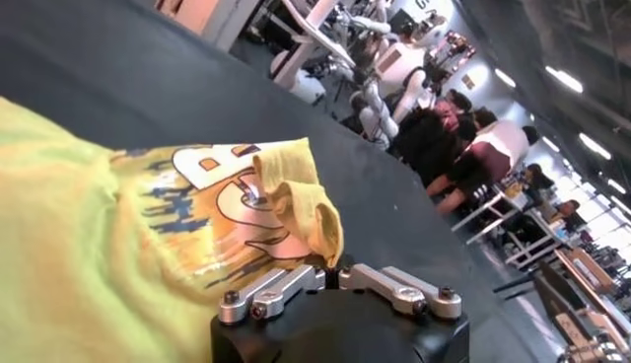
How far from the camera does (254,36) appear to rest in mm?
3615

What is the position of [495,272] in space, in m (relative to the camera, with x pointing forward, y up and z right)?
(3.747, -1.050, 2.088)

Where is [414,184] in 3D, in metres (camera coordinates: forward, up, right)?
(0.853, -0.007, 0.259)

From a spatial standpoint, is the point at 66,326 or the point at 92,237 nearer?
the point at 66,326

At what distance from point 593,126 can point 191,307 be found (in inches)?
285.50

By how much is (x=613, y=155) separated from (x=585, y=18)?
2248 millimetres

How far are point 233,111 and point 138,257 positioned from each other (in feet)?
0.879

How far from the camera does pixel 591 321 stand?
35.1cm

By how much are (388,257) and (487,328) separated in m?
0.252

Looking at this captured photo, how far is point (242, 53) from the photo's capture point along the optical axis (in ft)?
10.224

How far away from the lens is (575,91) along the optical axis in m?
5.686

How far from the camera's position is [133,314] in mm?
192

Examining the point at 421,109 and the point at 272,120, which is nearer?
the point at 272,120

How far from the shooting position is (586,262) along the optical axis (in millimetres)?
2432

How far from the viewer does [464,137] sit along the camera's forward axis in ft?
10.073

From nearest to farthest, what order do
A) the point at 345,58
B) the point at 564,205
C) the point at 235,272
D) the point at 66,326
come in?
1. the point at 66,326
2. the point at 235,272
3. the point at 345,58
4. the point at 564,205

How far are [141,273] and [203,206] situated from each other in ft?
0.263

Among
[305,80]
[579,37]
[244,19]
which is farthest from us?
[579,37]

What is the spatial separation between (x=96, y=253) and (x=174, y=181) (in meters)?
0.090

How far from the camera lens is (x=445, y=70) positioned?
101.91 inches

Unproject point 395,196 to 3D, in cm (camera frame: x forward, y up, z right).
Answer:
(68.1, -3.0, 16.7)

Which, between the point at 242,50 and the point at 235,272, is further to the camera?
the point at 242,50

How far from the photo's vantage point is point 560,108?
587.8cm
